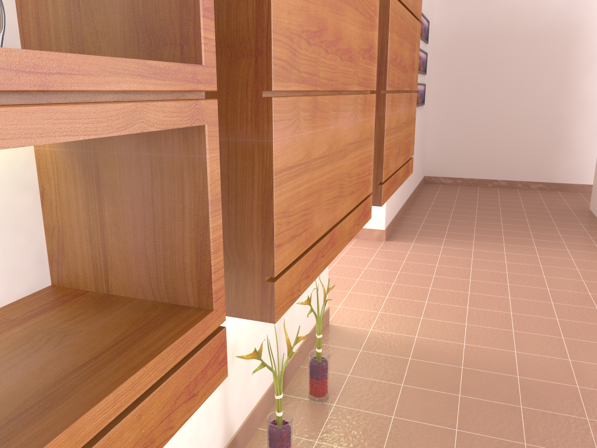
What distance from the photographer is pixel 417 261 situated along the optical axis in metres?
3.85

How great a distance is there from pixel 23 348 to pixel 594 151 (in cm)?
702

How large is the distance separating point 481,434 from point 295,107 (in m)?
1.52

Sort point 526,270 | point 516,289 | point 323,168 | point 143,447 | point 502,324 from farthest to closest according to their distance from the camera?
point 526,270
point 516,289
point 502,324
point 323,168
point 143,447

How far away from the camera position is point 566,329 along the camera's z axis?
9.04 feet

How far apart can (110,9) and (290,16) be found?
352 mm

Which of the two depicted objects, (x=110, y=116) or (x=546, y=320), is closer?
(x=110, y=116)

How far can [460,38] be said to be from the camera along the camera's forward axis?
653 cm

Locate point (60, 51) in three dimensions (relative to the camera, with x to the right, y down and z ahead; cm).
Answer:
(-34, -25, 73)

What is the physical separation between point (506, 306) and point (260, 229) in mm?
2509

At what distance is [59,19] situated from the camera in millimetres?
721

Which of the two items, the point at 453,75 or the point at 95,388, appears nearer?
the point at 95,388

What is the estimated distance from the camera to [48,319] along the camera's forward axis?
72cm

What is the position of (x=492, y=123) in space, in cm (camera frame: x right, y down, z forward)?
(250, -128, 664)

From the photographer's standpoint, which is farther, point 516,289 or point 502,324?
point 516,289

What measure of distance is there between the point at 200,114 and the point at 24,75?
0.90ft

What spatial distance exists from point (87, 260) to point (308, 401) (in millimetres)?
1520

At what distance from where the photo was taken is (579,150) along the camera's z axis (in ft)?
21.0

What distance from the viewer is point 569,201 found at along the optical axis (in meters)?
5.93

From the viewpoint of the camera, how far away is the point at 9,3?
731 millimetres

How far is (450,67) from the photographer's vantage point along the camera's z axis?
21.8ft

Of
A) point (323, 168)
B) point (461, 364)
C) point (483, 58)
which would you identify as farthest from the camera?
point (483, 58)

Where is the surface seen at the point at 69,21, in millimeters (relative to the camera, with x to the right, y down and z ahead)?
(-317, -280, 717)
